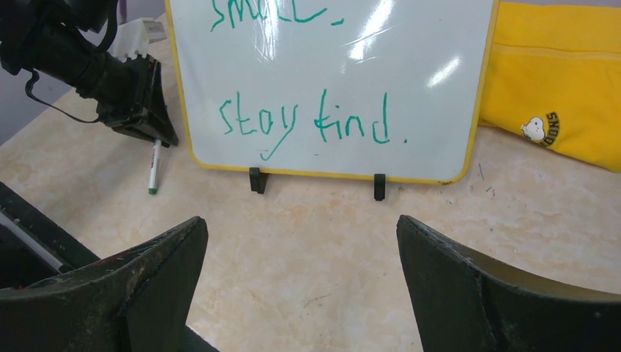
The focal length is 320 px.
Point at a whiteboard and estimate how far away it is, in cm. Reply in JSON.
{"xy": [330, 86], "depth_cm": 35.3}
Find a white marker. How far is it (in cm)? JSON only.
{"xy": [158, 142], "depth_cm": 46.9}
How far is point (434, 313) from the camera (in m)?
0.104
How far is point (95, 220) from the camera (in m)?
0.443
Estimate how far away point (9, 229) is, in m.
0.462
